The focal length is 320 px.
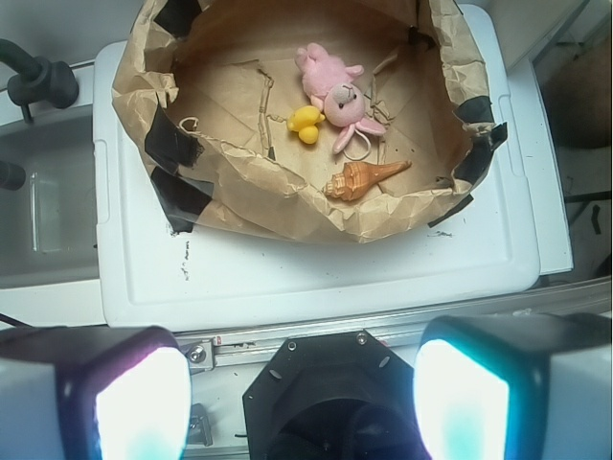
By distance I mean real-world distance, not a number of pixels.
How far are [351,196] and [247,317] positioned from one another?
5.63 inches

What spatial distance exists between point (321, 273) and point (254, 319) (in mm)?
74

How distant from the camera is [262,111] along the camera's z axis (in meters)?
0.299

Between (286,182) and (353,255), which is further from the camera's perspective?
(353,255)

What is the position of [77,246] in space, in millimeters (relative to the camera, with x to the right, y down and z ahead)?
(-211, 12, 301)

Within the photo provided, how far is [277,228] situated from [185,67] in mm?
206

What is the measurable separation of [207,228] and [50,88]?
0.216 metres

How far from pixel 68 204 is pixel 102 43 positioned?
0.570 feet

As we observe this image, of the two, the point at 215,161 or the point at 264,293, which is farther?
the point at 264,293

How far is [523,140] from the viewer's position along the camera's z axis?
0.294 meters

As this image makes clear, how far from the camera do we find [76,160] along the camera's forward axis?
12.18 inches

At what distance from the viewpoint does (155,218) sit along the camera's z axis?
298mm

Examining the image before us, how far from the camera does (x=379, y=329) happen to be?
28.0 centimetres

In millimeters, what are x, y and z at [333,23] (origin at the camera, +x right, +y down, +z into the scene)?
(41, -205, 296)

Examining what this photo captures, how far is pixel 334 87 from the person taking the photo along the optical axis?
0.885ft

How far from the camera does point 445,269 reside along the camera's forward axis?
283 mm

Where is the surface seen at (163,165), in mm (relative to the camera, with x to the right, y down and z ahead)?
(-80, -44, 196)

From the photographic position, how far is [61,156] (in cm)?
31.0

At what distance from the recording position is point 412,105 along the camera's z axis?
0.298 meters

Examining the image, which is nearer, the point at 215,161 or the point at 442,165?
the point at 215,161

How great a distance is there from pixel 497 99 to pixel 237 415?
0.391 metres
